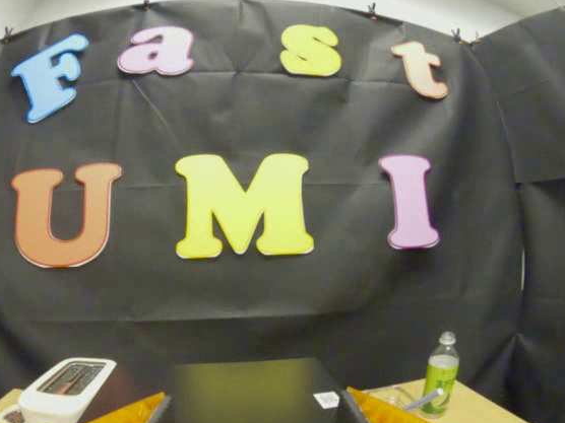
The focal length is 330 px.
Depth reading at the point at (241, 293) (inches)? Digits only. 29.7
i need the depth for the green bottle seen at (441, 373)
Measure in inches. Digits only. 18.2
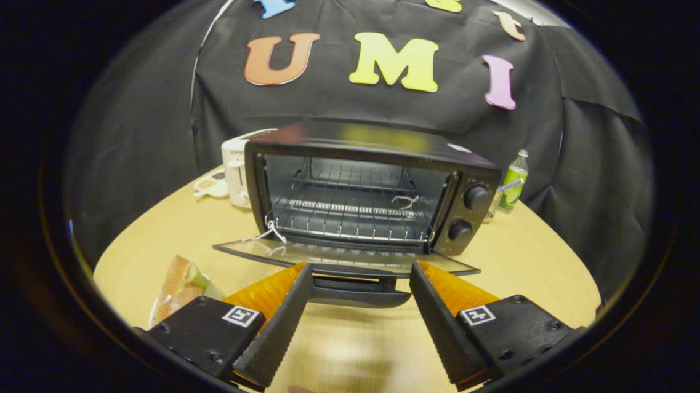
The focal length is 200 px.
Depth reading at the white appliance seen at (236, 171) (inches)? Digits only. 13.6
i need the depth for the small dish seen at (212, 185)
Measure in inches. Digits only. 17.5
